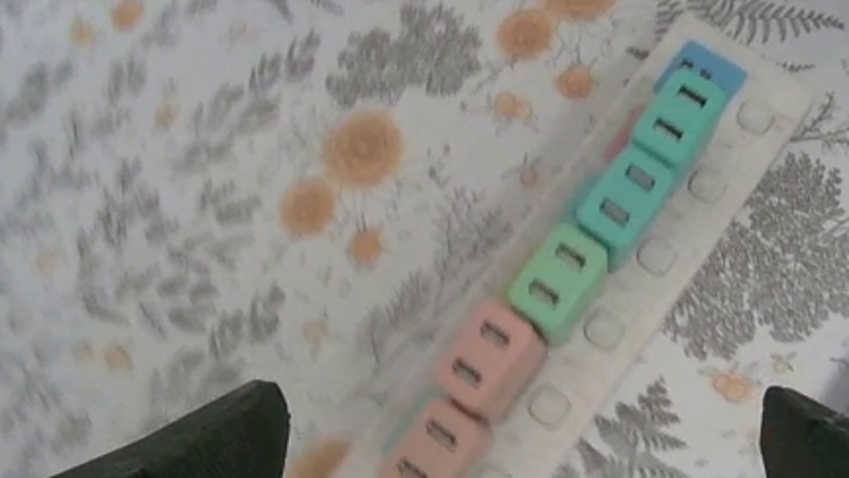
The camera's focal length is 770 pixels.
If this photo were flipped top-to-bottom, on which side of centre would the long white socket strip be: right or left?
Right.
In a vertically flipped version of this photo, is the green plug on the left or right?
Right.
